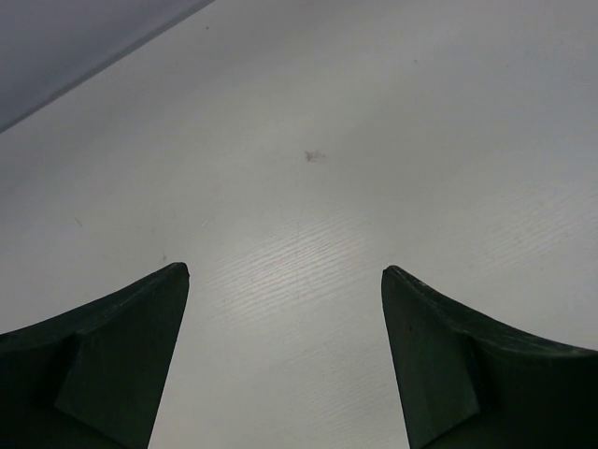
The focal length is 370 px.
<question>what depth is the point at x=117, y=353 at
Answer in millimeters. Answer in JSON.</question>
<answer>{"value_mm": 92}</answer>
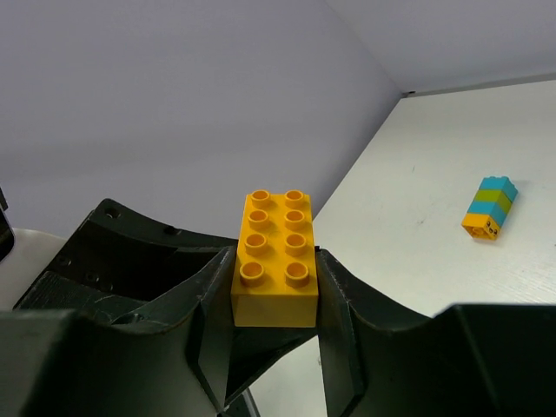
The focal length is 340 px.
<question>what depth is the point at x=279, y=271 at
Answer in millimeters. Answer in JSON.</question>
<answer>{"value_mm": 127}</answer>
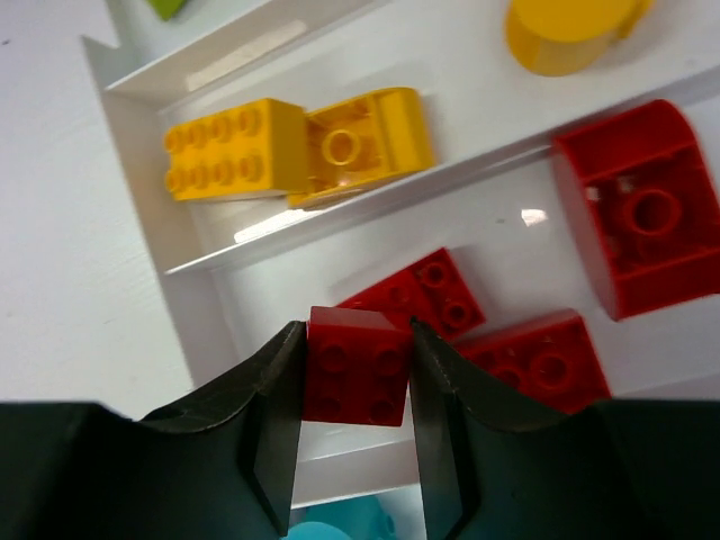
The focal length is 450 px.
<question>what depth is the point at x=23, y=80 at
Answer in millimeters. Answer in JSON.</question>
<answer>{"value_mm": 231}</answer>
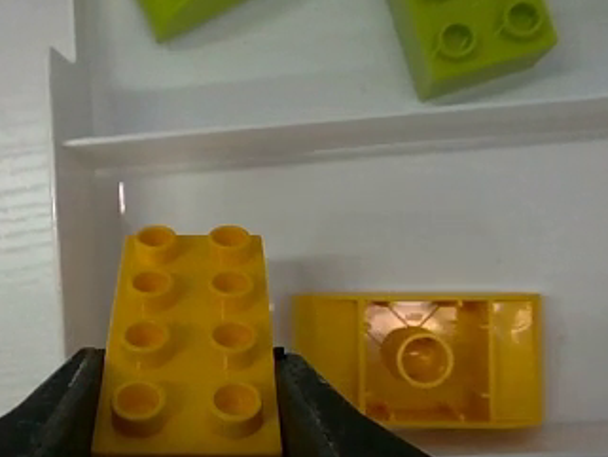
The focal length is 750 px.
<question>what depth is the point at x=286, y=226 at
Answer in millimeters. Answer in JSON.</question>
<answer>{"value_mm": 206}</answer>
